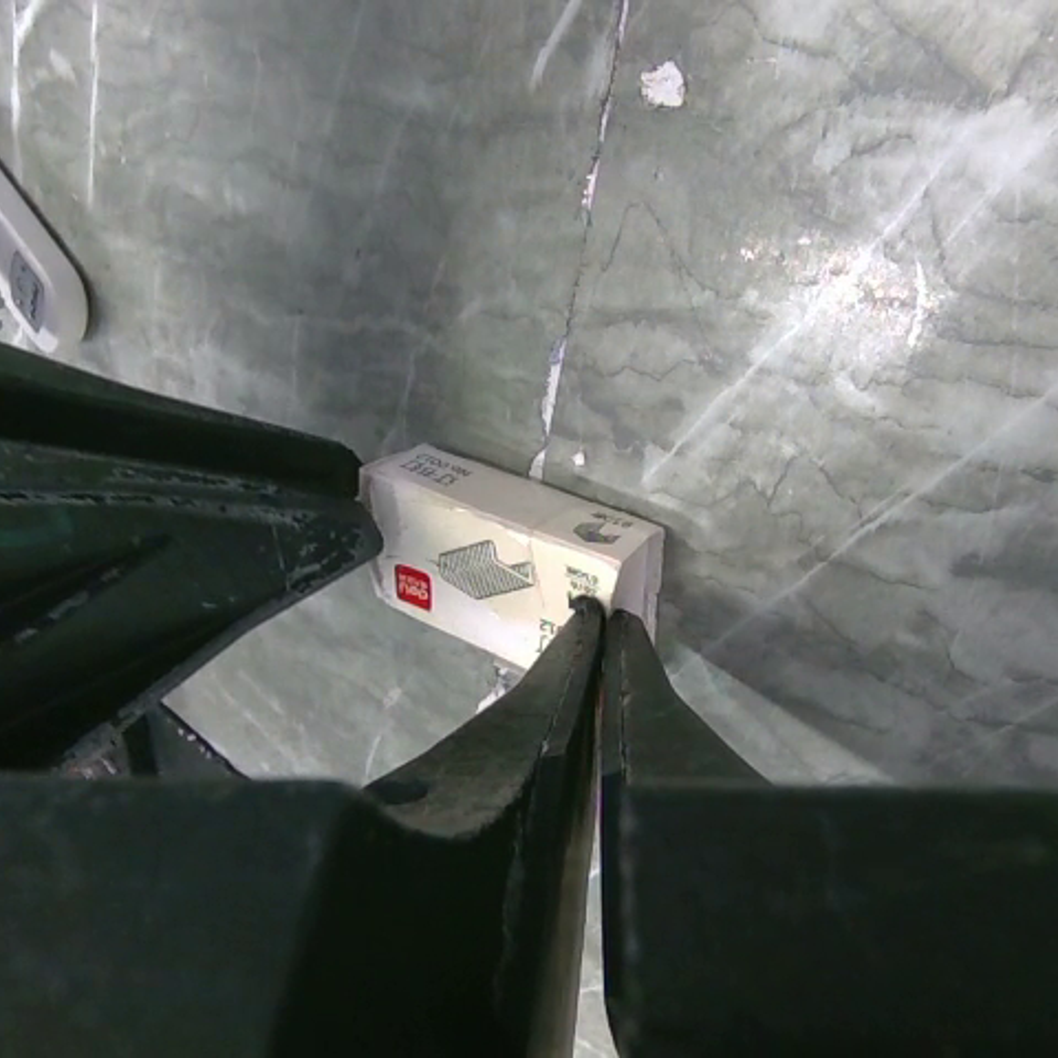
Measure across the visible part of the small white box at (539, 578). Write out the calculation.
Actual size ≈ 5.7 cm
Endpoints: (377, 523), (655, 618)
Apparent size = √((655 − 377)² + (618 − 523)²) = 294 px
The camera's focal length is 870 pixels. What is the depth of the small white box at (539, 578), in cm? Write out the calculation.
Distance from the camera = focal length × actual size ÷ apparent size = 870 × 5.7 ÷ 294 = 16.9 cm
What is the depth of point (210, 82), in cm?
16.7
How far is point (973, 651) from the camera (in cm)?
12.5
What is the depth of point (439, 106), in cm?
13.9
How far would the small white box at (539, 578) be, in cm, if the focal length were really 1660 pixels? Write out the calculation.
Distance from the camera = focal length × actual size ÷ apparent size = 1660 × 5.7 ÷ 294 = 32.2 cm
